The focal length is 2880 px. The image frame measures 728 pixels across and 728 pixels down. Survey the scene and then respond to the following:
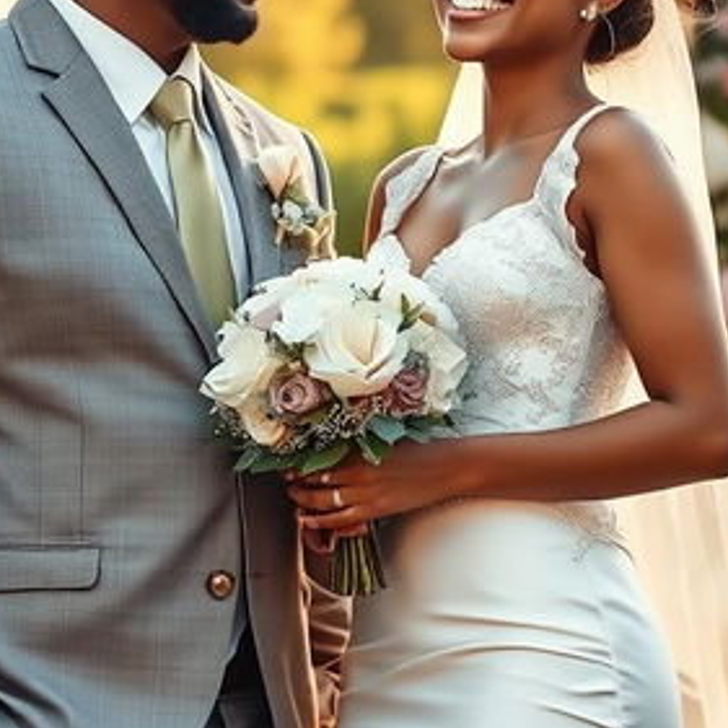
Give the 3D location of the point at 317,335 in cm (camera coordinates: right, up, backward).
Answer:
(-6, 3, -346)

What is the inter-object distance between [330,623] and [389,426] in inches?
23.2

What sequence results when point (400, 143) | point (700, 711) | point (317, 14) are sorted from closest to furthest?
point (700, 711) < point (400, 143) < point (317, 14)

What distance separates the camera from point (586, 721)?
375 cm

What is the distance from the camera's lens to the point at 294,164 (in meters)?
3.80

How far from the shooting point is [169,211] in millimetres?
3645

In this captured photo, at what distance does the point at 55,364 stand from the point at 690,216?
0.89 m

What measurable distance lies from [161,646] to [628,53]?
1.21 meters

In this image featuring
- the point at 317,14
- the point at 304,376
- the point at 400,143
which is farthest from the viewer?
the point at 317,14

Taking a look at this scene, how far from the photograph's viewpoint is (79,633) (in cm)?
350

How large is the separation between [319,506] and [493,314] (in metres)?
0.42

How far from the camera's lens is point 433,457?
12.1 feet

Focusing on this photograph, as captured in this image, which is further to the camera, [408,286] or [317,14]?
[317,14]

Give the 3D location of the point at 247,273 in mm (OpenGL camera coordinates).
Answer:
(-153, 119, -3764)

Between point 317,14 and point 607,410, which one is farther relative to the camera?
point 317,14

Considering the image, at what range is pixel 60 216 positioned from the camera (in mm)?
3521

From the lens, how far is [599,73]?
429cm

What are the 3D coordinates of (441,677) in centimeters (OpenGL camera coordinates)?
(10, -41, -378)

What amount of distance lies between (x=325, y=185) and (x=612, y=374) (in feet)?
1.64

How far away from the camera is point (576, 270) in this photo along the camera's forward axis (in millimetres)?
3860

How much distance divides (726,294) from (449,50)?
269cm

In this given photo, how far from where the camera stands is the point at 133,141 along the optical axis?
142 inches
